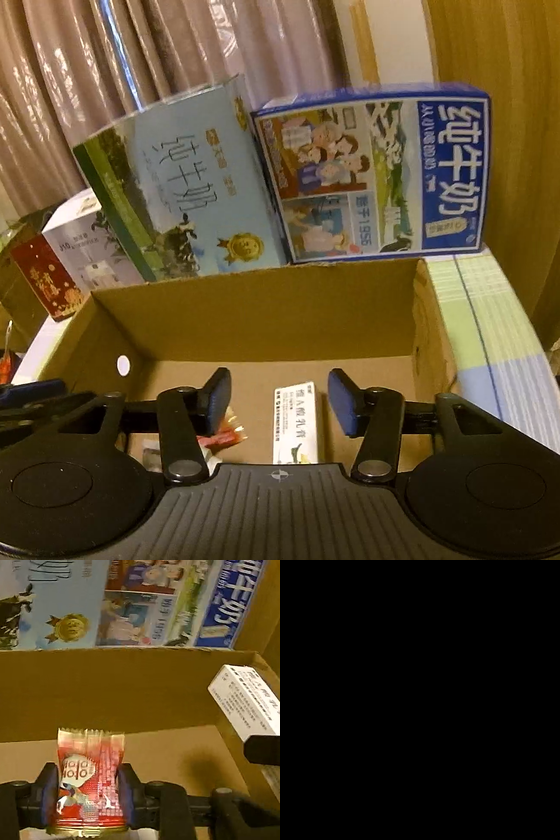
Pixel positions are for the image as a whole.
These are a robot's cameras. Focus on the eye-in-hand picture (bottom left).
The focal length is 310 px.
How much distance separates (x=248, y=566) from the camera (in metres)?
0.45

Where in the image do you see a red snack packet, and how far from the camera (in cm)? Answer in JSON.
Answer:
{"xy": [88, 782], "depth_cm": 14.7}

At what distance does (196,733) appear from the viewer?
40.6cm

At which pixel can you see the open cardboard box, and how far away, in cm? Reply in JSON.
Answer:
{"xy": [65, 689], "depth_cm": 28.7}

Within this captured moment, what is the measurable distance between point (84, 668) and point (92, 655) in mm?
16

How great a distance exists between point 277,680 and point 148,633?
23.6 cm

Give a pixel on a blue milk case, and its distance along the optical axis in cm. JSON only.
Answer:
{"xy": [185, 577], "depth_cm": 43.4}

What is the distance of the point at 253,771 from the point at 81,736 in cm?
27.1

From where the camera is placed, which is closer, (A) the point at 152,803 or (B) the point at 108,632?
(A) the point at 152,803

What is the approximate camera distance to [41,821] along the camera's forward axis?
97mm

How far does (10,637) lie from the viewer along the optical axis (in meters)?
0.35

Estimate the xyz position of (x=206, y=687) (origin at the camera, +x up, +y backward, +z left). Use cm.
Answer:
(1.4, -35.5, -7.8)

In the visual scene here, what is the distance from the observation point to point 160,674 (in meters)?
0.31

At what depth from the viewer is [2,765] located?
299mm

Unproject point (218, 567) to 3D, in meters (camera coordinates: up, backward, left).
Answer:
(0.201, -0.436, -0.126)

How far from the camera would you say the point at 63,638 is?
1.287ft

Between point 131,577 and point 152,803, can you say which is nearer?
point 152,803

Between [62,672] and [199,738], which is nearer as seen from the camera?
[62,672]

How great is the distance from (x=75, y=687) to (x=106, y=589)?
185 mm

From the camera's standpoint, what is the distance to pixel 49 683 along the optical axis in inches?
10.79

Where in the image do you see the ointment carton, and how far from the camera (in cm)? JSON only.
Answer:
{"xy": [249, 706], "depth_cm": 20.7}
